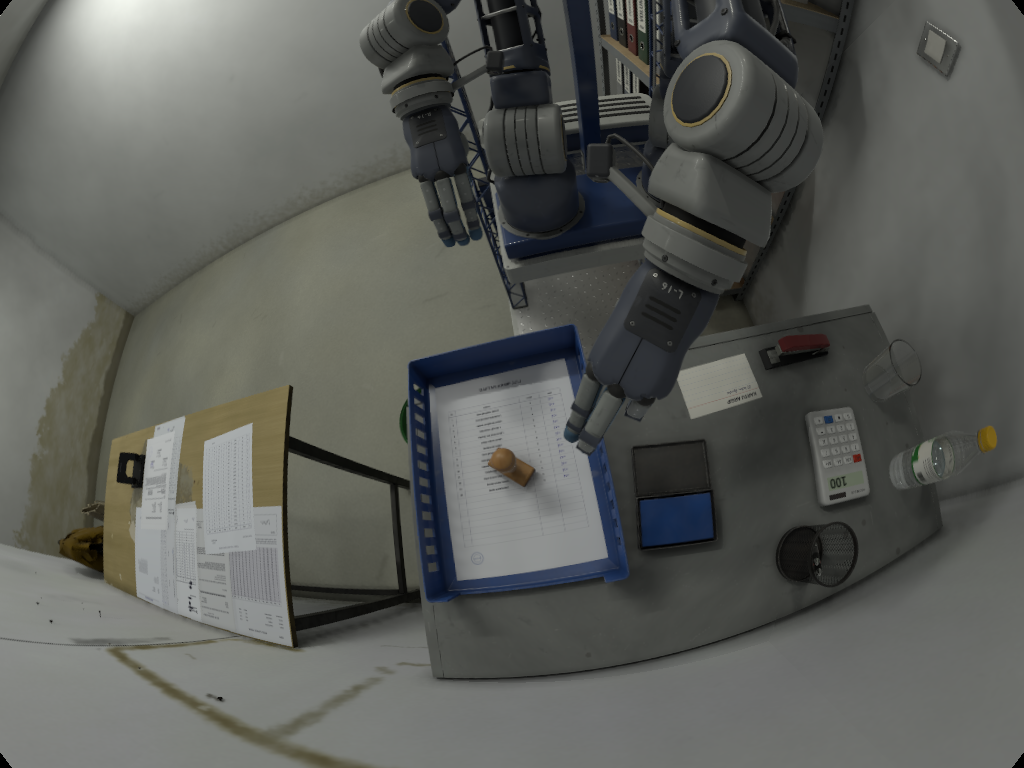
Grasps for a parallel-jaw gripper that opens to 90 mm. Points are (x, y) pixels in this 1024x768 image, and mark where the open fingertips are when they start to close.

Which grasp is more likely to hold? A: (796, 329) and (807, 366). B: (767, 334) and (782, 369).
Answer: A

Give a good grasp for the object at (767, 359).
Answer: [[792, 331], [805, 365]]

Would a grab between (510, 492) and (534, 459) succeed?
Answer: No

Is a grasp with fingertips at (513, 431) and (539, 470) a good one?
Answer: No

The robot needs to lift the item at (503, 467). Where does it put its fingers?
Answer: [[494, 478], [519, 448]]

